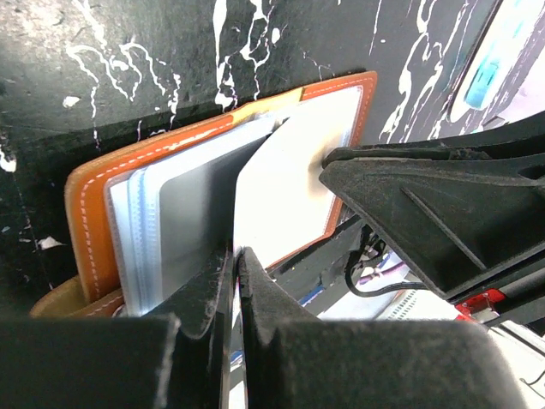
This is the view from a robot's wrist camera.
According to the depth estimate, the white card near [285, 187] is 17.8 cm from the camera.
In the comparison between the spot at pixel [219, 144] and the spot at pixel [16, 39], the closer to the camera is the spot at pixel [16, 39].
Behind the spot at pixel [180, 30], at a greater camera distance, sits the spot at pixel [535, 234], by 5.5 cm.
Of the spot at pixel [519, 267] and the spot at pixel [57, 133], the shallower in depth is the spot at pixel [57, 133].
